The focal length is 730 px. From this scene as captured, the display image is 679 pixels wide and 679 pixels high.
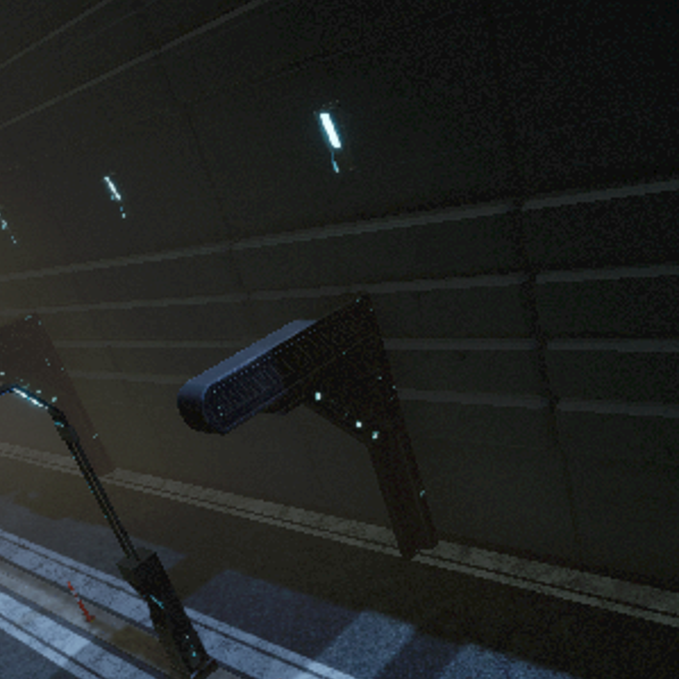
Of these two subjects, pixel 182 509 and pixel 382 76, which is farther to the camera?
pixel 182 509

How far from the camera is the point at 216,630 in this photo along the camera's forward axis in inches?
499

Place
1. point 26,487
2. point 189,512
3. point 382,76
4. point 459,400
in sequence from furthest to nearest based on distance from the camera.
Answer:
1. point 26,487
2. point 189,512
3. point 459,400
4. point 382,76

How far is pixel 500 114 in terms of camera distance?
956cm

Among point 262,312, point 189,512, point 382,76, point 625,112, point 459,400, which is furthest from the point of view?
point 189,512

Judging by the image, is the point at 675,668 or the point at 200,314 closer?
the point at 675,668

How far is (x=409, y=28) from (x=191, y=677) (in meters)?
9.94

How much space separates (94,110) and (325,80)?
5679 mm

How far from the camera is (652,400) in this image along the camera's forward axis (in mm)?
9320

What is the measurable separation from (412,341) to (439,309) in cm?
95

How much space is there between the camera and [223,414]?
32.4 feet

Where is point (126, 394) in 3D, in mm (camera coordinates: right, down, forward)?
(-5494, 1546, 19153)

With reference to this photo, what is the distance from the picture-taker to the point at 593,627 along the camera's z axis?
9.98 m

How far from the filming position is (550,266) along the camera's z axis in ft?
32.3

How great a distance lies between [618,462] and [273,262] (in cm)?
668

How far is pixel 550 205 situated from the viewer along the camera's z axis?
9.31 metres

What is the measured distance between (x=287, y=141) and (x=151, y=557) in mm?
6761

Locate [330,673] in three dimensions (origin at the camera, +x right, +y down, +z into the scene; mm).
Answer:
(-156, 5271, 10701)

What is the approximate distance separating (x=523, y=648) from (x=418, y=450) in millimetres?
4084

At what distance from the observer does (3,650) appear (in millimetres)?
14121

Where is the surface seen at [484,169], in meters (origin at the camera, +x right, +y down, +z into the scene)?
(1.91, -2.10, 9.98)

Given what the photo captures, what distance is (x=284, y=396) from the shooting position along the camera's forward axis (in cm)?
1087
